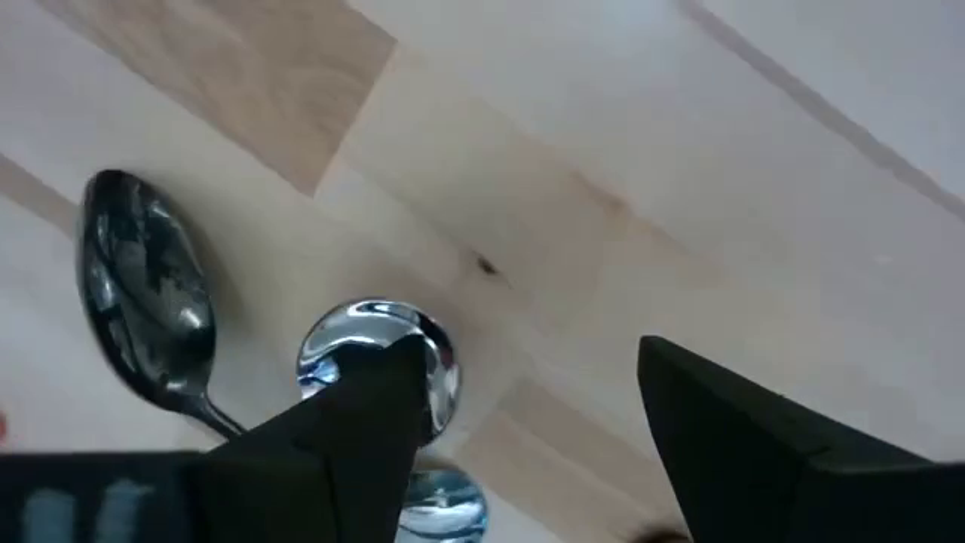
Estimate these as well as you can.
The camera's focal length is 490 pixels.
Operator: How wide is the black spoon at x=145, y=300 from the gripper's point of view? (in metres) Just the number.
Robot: 0.031
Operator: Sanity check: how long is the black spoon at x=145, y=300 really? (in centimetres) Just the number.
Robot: 7.1
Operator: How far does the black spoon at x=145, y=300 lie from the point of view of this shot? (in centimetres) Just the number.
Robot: 13.1
